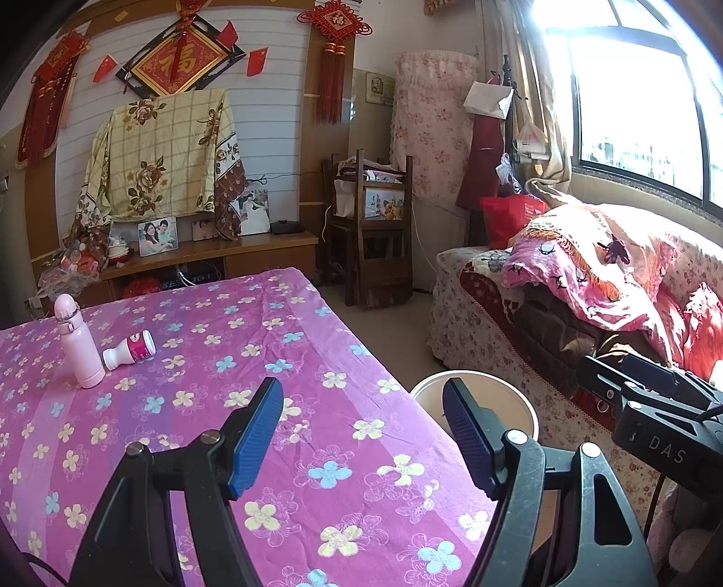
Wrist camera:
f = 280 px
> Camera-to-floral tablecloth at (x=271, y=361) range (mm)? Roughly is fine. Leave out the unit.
438
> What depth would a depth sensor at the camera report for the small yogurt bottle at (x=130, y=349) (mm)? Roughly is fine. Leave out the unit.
365
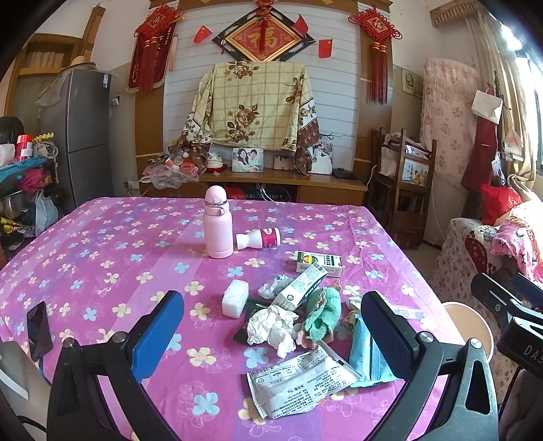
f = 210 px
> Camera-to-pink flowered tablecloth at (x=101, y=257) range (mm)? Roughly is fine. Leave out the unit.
438
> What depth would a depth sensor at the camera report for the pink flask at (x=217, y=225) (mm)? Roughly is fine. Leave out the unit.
450
